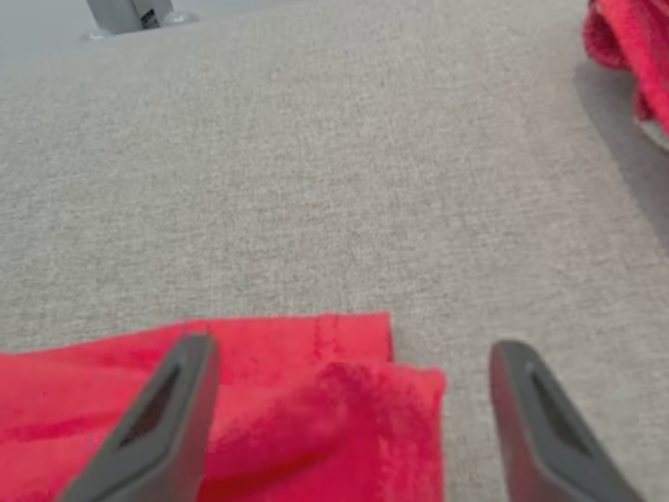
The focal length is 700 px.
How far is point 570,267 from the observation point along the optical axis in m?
0.18

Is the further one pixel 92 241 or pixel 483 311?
pixel 92 241

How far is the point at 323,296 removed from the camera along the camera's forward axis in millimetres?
184

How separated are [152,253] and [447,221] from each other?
8.7cm

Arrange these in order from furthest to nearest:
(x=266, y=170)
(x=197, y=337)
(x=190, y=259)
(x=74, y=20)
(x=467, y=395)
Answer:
(x=74, y=20) → (x=266, y=170) → (x=190, y=259) → (x=467, y=395) → (x=197, y=337)

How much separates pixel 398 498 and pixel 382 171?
11.4cm

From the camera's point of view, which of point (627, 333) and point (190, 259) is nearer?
point (627, 333)

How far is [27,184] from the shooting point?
0.821 feet

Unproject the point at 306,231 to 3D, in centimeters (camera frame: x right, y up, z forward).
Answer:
(-0.8, 0.6, 20.5)

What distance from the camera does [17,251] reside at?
8.69 inches

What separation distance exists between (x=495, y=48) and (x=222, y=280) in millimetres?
147

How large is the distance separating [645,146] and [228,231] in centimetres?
12.8

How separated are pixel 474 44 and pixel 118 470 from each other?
0.24 meters

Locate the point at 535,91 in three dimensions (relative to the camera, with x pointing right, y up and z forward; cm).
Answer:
(6.9, 5.5, 24.2)

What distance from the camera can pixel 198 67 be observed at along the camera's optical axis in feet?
1.01

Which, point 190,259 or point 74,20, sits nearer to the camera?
point 190,259

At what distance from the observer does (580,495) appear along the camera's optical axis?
0.242 feet

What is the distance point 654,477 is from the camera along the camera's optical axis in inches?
5.32

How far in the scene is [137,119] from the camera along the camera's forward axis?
0.898ft

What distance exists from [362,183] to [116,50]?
0.18 metres

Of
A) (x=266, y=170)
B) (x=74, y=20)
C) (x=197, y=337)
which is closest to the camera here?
(x=197, y=337)

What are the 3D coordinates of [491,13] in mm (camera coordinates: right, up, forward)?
(66, 99, 300)

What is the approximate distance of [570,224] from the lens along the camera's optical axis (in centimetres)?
19.0
